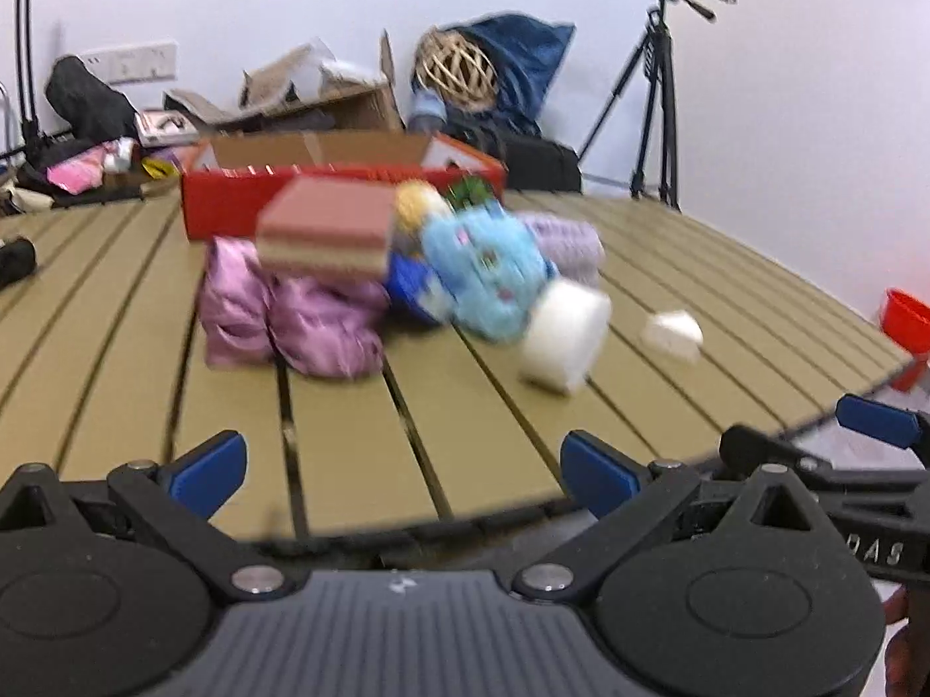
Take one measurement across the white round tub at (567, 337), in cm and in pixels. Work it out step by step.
Real size ≈ 6.1 cm
Edges: (544, 387), (584, 286)
Apparent size = √((584 - 544)² + (387 - 286)²) = 109 px
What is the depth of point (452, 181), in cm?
49.0
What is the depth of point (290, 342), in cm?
26.3
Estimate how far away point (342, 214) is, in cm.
27.2
